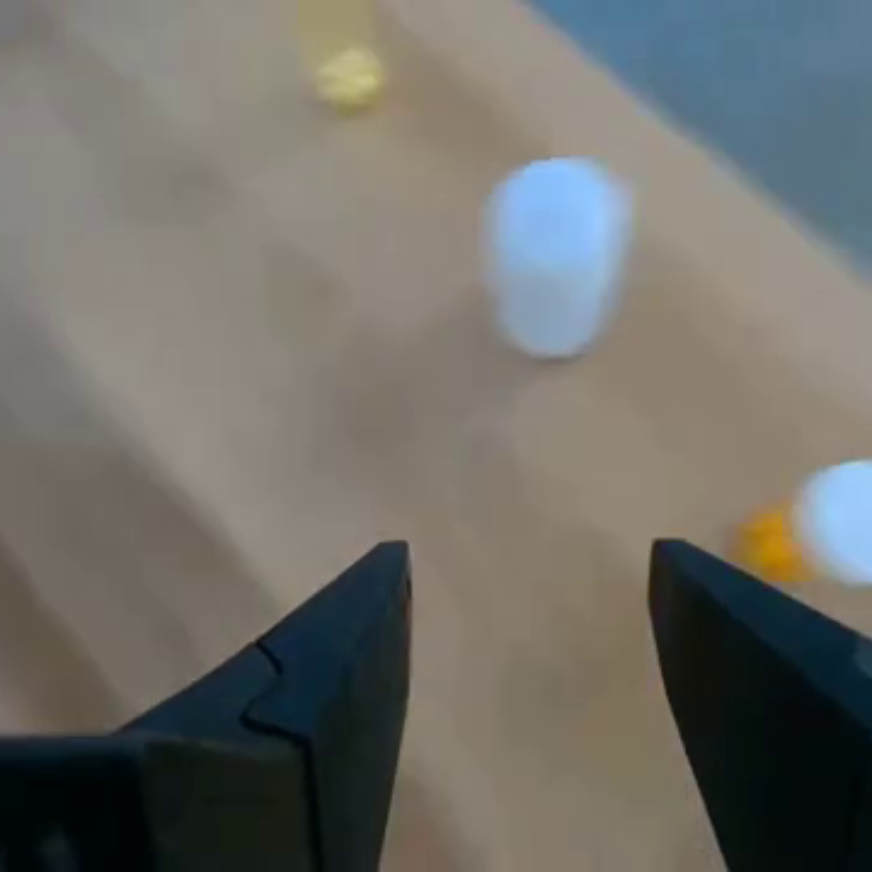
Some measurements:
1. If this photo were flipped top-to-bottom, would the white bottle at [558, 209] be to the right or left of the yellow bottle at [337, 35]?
Right.
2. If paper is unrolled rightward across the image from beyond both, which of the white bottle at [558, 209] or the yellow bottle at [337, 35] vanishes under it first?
The yellow bottle.
